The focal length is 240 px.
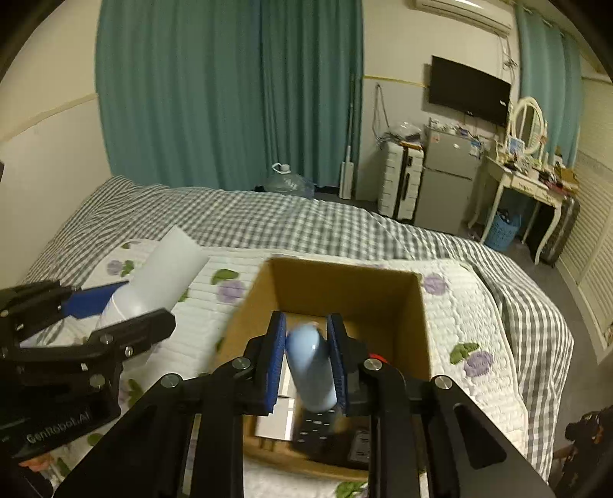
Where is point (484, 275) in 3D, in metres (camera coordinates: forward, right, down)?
(0.344, 0.326, 0.033)

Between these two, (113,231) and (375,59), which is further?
(375,59)

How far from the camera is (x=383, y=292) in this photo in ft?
0.931

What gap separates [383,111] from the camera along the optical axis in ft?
5.321

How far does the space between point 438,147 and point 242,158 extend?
1.546 meters

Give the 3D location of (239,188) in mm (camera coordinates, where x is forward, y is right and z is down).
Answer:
(1889, -565, -583)

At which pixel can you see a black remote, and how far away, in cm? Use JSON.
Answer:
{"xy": [314, 429], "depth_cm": 20.9}

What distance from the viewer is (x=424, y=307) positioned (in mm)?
213

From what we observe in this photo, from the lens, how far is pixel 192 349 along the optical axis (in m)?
0.299

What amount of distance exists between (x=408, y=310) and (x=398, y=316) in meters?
0.042

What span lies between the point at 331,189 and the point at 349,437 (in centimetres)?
225.0

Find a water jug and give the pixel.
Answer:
(287, 182)

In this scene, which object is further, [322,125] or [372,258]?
[322,125]

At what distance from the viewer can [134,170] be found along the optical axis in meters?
0.935

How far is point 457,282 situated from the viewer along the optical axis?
338 millimetres

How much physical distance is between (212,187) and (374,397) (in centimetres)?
173.4

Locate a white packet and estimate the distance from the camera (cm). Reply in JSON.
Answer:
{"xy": [274, 425], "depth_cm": 20.9}

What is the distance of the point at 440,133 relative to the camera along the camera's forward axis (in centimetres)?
127.2

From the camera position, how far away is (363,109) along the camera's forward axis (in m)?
1.676

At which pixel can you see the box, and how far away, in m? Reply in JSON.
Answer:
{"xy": [345, 291], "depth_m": 0.297}

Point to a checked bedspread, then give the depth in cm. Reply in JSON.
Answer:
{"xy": [268, 222], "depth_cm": 46.5}

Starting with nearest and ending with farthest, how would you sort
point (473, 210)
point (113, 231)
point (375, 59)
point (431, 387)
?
point (431, 387) < point (113, 231) < point (375, 59) < point (473, 210)
